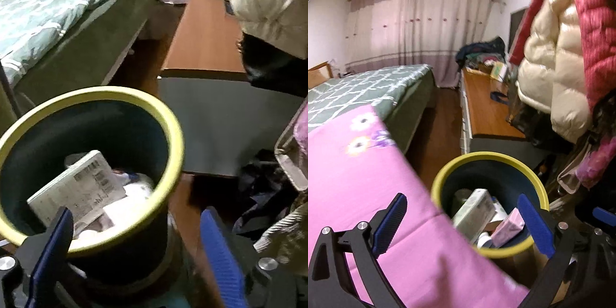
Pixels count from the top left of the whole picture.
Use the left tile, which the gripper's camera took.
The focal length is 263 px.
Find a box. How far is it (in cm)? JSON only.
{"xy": [79, 188], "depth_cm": 33.7}
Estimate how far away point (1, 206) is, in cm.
25.6
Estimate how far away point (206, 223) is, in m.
0.110
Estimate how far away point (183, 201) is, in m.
0.956
